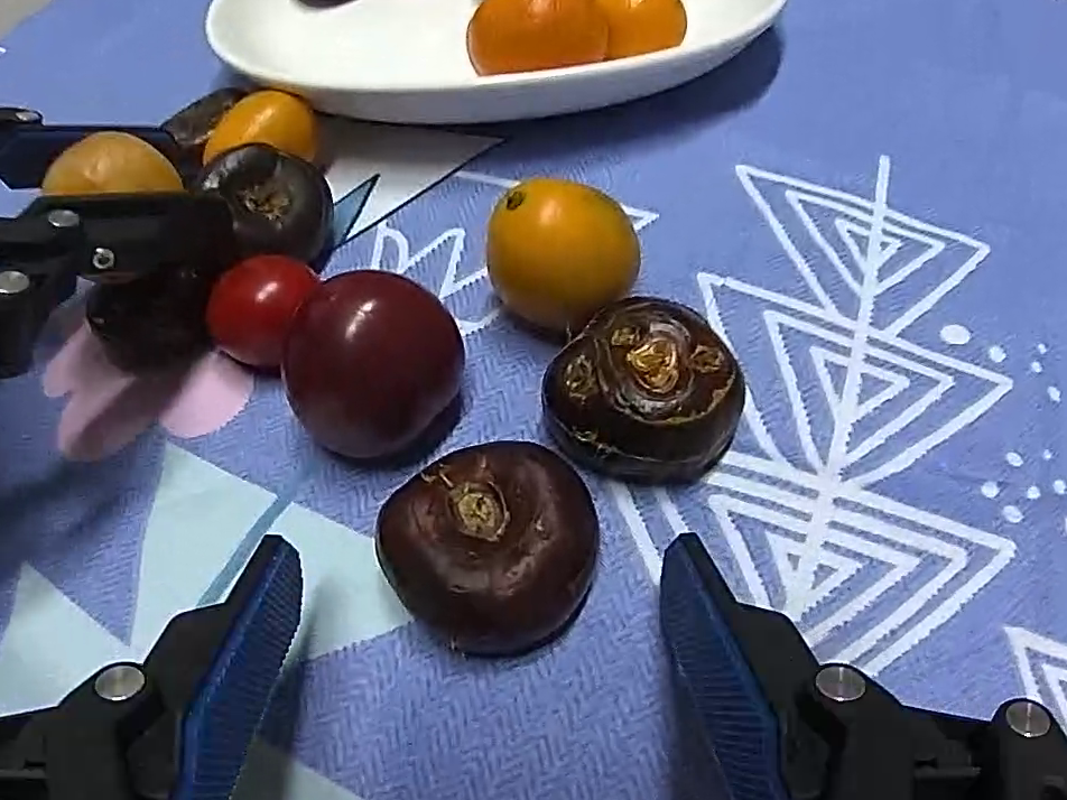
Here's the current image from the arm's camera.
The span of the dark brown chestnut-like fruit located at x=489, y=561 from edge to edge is 0.040 m.
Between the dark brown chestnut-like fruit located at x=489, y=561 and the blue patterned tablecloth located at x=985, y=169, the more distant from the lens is the blue patterned tablecloth.
